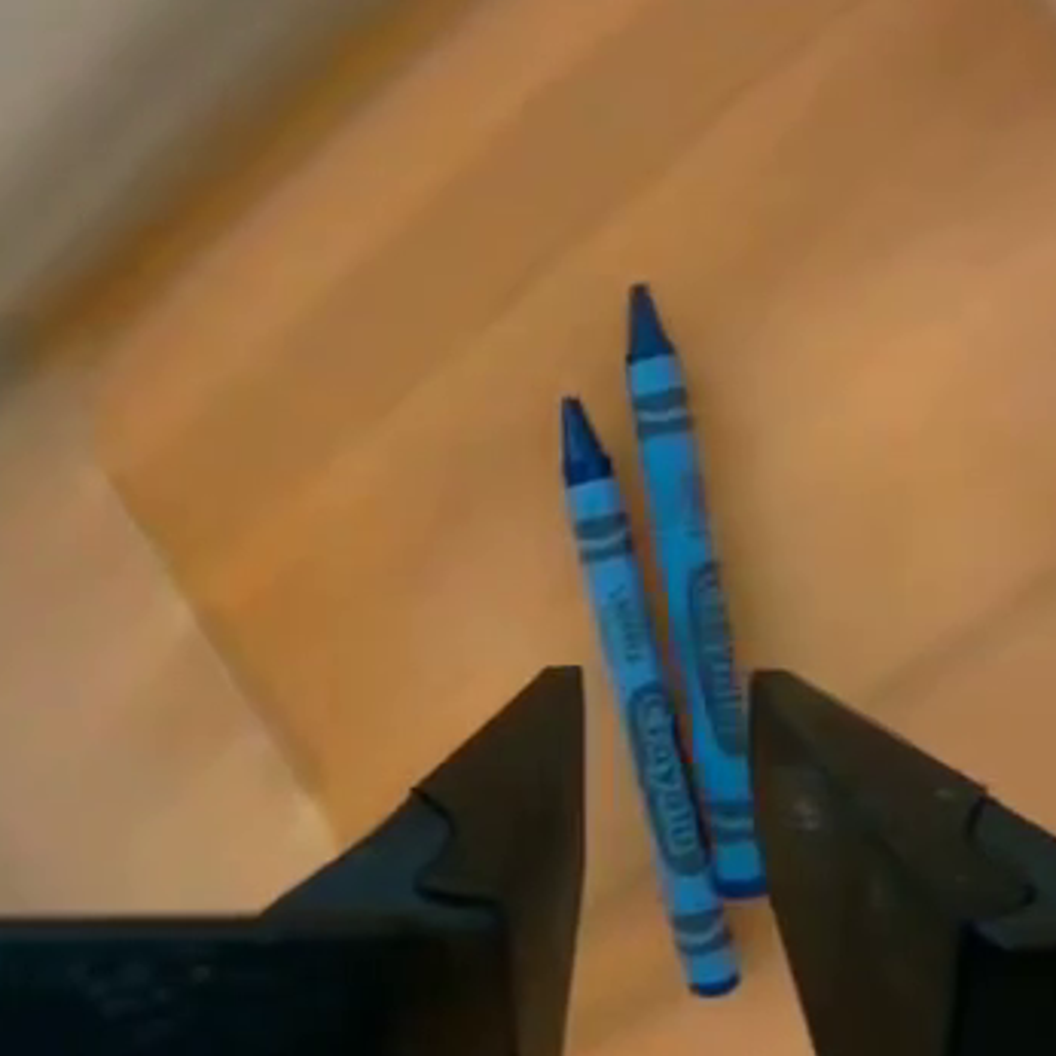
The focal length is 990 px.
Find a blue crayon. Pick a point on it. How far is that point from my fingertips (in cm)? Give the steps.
Where the fingertips would meet: pixel (671, 713), depth ≈ 11.0 cm
Blue crayon: pixel (602, 526), depth ≈ 14.7 cm
Ahead = object depth - fingertip depth = 14.7 - 11.0 = 3.7 cm
Right of the fingertips ≈ -0.7 cm
Down from the fingertips ≈ -2.1 cm
Total distance = sqrt(ahead^2 + right^2 + down^2) = sqrt(3.7^2 + (-0.7)^2 + (-2.1)^2) = 4.3 cm
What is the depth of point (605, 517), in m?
0.147
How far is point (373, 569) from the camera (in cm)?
16.5
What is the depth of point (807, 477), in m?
0.147
